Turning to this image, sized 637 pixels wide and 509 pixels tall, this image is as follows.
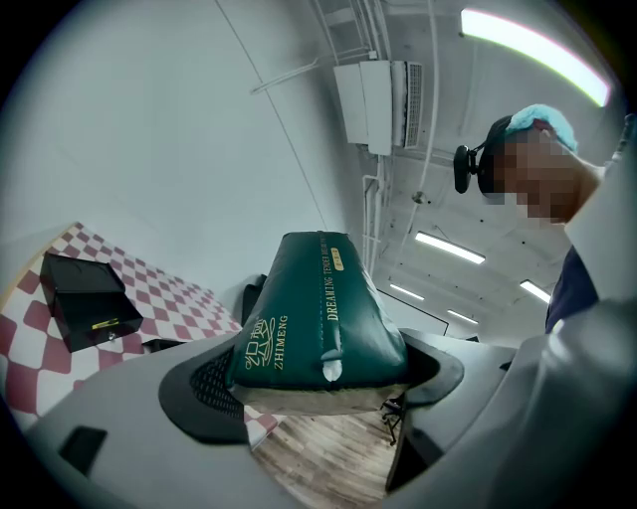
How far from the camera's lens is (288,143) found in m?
1.12

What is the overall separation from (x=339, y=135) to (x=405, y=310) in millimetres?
2482

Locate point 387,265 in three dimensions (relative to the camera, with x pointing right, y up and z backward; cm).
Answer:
(247.2, -36.9, -501.2)

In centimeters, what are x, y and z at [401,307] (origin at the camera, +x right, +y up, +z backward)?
(112.0, -70.0, -179.4)

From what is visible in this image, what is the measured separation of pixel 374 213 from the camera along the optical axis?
2.36 meters

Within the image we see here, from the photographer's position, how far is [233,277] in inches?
46.62

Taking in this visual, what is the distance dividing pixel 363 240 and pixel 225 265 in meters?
2.77

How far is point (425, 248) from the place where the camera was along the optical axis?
327.2 cm

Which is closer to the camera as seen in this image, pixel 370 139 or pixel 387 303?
pixel 370 139

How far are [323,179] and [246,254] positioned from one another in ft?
4.22

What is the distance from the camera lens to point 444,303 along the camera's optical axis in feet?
14.51

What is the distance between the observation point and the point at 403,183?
7.604ft

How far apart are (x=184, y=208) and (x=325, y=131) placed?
1.61 metres

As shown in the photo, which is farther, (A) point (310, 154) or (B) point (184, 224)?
(A) point (310, 154)

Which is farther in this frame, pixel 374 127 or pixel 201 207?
pixel 374 127

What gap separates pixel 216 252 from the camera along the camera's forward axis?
3.203 ft

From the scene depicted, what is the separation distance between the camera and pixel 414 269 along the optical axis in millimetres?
4271
